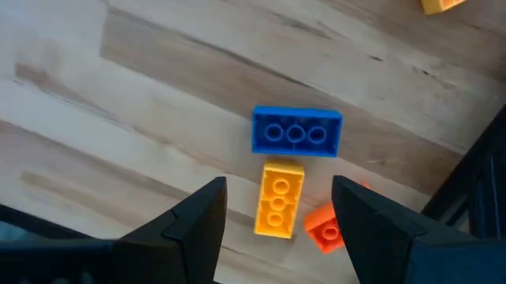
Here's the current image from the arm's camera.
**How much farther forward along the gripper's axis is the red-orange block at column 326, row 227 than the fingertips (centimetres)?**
Approximately 8.5 centimetres

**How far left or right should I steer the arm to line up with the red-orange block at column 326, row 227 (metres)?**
Right: 0.048 metres

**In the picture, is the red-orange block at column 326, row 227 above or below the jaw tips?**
Below

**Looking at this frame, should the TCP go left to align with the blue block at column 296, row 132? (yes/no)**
No

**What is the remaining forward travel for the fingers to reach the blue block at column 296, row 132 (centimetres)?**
Approximately 8.2 centimetres

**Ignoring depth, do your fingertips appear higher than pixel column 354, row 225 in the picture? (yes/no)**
Yes

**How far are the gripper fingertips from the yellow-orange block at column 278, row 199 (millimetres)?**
Approximately 107 millimetres

